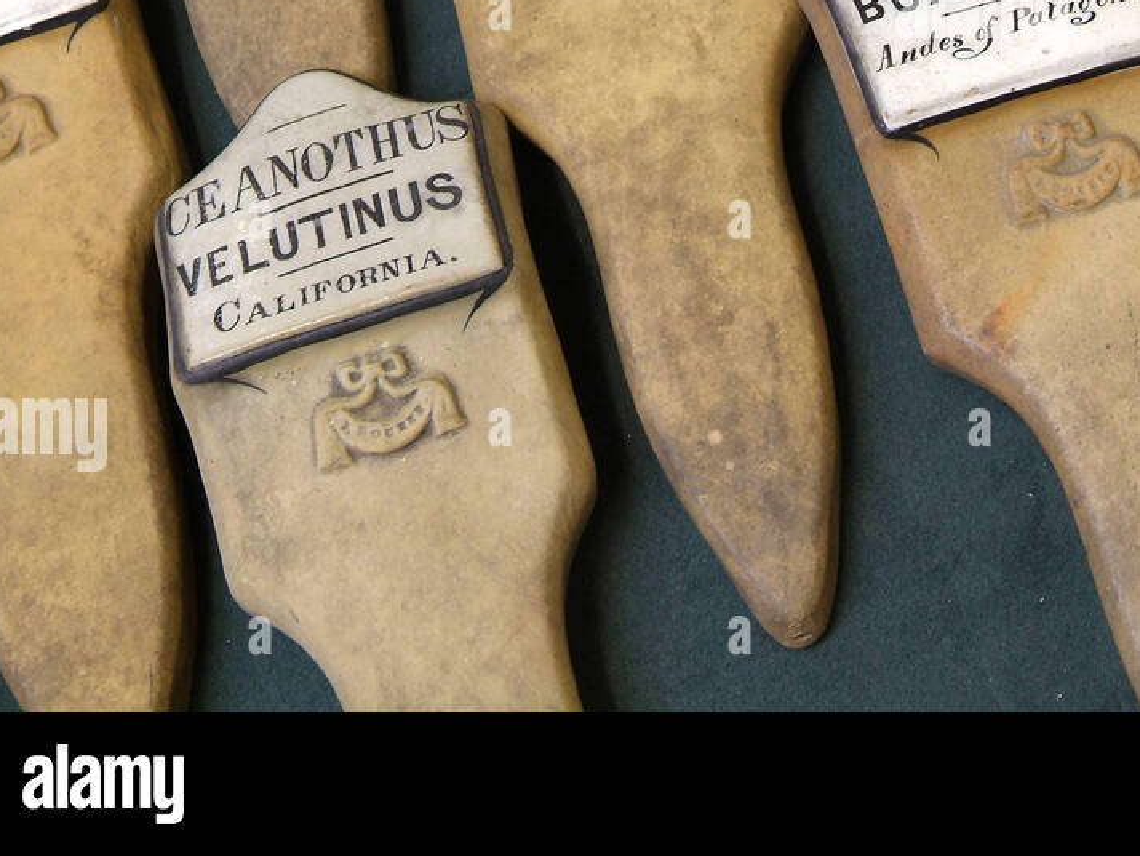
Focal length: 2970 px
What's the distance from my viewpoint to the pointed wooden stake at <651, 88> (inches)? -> 25.9 inches
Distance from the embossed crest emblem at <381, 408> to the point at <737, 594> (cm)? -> 8.5 centimetres
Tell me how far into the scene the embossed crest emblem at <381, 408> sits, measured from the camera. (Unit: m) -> 0.625 metres
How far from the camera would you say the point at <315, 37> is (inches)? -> 26.7 inches
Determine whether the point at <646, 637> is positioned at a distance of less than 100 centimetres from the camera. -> yes
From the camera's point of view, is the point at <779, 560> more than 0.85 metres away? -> no
